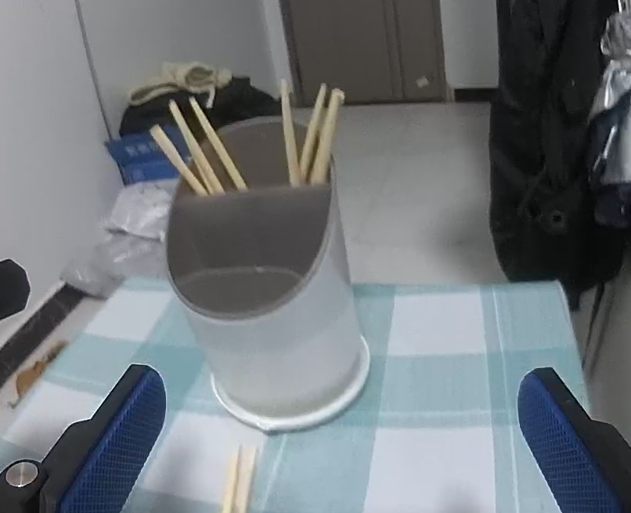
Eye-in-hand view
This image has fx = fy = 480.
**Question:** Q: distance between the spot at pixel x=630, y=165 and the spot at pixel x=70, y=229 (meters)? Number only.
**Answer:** 1.326

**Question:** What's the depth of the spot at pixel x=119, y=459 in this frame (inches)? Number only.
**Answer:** 3.4

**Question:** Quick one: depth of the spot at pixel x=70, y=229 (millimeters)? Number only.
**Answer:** 1252

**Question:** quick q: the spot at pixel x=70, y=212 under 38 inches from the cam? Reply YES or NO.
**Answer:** NO

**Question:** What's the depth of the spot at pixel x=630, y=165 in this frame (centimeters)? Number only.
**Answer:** 35.7

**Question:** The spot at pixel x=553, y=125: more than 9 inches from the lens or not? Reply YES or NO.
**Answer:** YES

